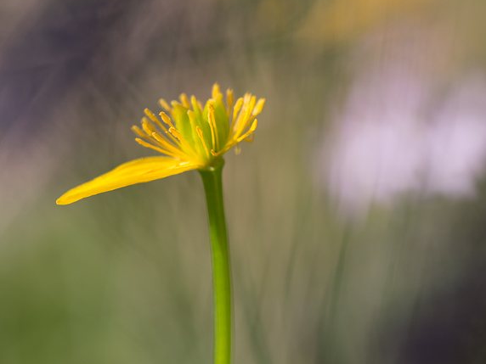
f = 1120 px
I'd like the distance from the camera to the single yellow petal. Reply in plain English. Approximately 11.0 cm.
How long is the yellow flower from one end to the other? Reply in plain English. I'd guess 2.5 cm.
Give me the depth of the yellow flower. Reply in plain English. About 11.8 cm.
